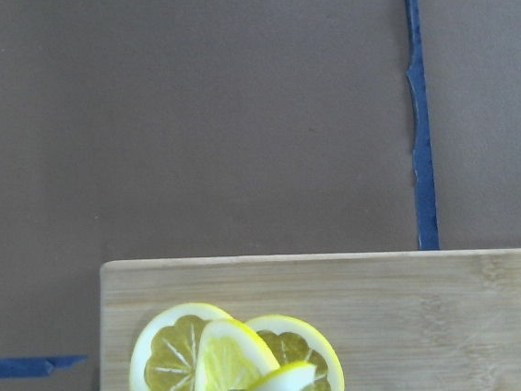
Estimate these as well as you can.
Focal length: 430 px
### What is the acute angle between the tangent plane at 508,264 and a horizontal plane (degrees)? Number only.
2

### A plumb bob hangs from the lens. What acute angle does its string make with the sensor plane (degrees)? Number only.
86

